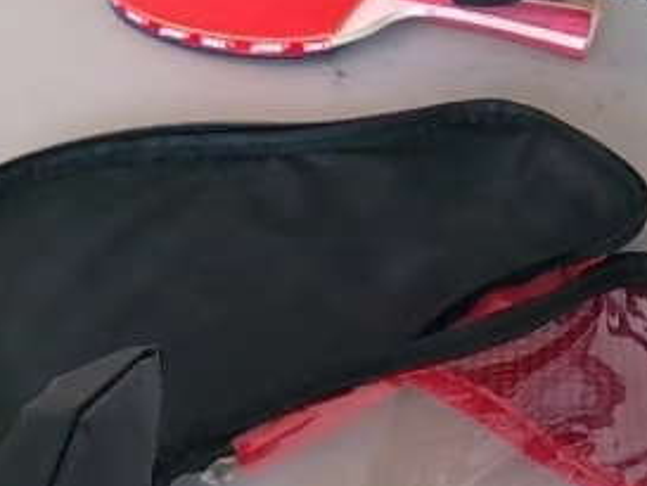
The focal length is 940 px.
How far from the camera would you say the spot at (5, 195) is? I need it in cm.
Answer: 38.4 centimetres
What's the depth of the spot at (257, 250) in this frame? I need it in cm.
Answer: 36.0 centimetres
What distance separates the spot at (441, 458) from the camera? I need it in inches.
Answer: 11.5 inches
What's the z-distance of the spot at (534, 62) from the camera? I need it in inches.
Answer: 18.2 inches
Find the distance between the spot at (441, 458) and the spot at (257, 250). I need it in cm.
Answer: 11.3 centimetres
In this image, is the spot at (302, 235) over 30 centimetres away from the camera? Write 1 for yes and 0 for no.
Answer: 1
